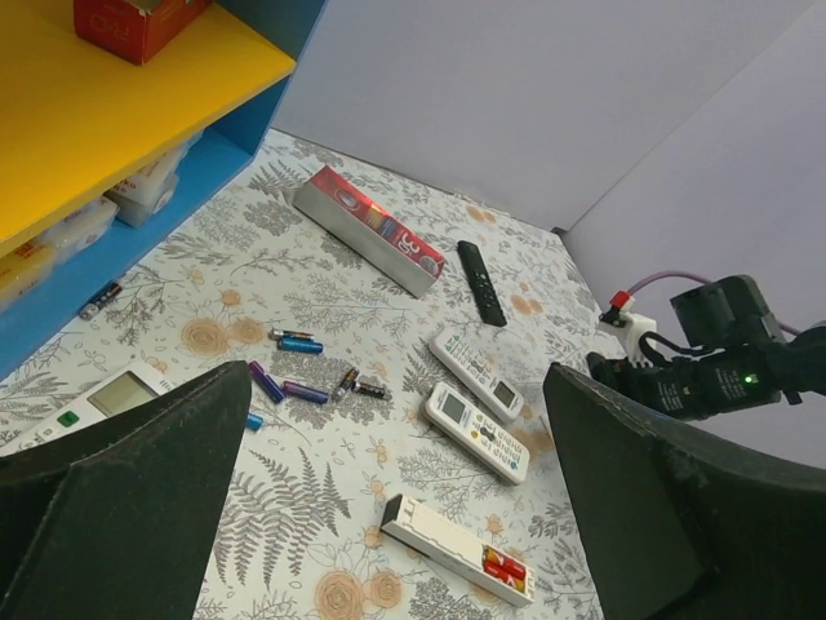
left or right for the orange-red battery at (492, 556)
right
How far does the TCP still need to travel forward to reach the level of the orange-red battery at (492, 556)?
approximately 0.037 m
